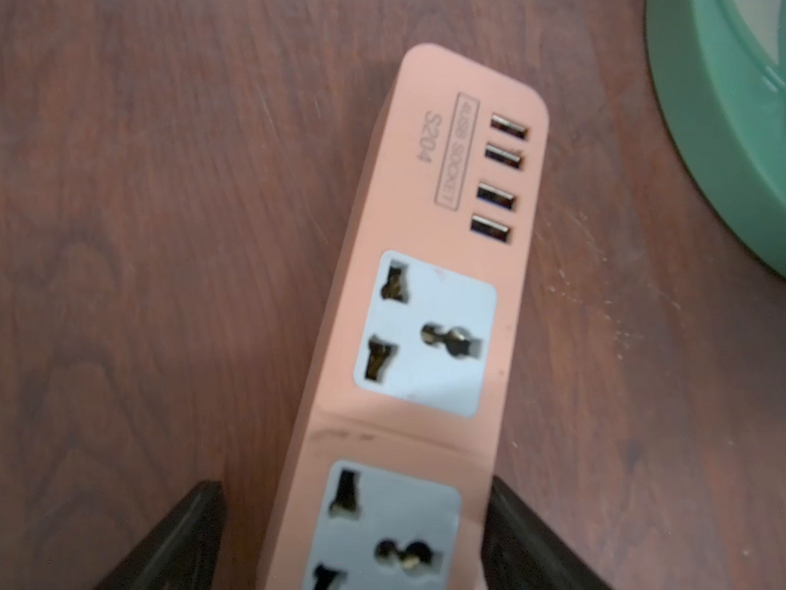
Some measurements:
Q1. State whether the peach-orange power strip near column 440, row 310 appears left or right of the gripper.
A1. Right.

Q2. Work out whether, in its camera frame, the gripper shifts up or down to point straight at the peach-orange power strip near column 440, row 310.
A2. Up.

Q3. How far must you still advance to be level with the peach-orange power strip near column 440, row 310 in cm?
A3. 1.3 centimeters.

